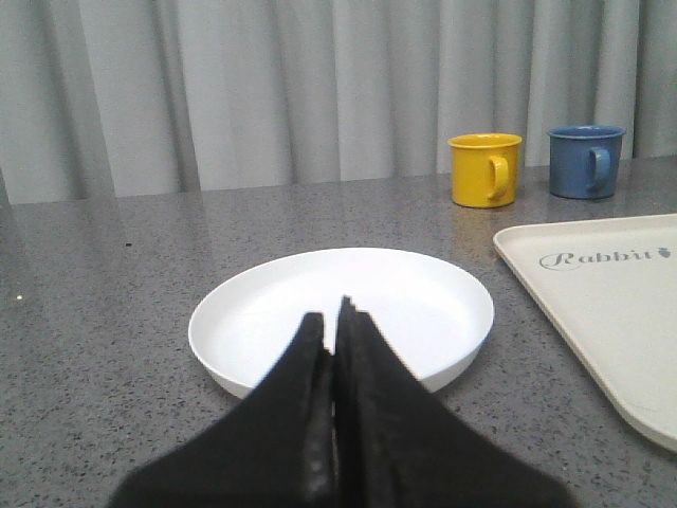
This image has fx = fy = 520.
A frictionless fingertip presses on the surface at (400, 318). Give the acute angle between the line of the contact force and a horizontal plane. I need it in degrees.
89°.
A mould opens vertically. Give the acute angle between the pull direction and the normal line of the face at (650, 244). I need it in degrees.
1°.
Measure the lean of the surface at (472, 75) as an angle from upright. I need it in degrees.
1°.
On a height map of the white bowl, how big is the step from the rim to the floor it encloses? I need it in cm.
2.0 cm.
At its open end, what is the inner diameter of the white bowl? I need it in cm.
17.5 cm.
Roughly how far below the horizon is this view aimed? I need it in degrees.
21°.
